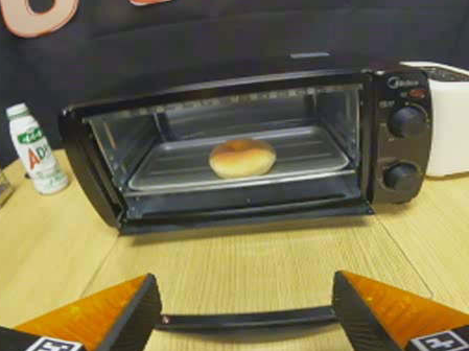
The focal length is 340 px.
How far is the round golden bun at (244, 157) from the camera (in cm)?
37.6
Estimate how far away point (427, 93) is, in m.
0.281
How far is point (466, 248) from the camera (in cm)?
27.9
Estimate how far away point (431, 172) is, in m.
0.410
